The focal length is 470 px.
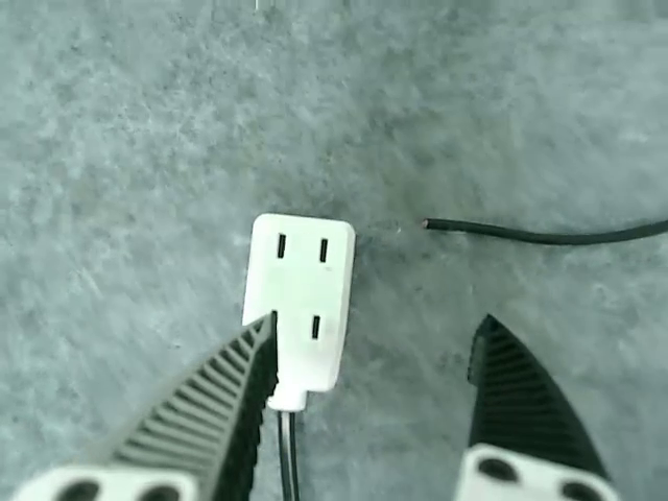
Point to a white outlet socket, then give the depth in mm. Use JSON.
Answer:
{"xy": [300, 283], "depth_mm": 135}

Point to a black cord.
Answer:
(523, 235)

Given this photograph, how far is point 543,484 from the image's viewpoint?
0.234 ft

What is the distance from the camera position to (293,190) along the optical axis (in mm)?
154

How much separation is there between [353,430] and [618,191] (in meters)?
0.117

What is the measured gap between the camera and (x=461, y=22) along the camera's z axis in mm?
154

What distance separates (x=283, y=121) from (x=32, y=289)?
9.8cm

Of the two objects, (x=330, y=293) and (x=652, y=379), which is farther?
(x=652, y=379)

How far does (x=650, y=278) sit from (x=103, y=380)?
182mm

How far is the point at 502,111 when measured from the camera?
0.154 meters

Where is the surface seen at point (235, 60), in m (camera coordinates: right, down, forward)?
(-0.031, -0.062, 0.154)

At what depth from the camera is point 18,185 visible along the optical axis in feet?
0.505

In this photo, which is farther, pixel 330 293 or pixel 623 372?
pixel 623 372

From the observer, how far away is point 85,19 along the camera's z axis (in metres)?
0.154

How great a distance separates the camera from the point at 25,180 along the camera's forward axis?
0.154 metres

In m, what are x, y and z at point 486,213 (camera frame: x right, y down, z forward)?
(0.051, -0.012, 0.154)

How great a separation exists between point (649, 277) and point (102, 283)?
7.05 inches

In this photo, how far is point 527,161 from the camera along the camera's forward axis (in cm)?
15.4
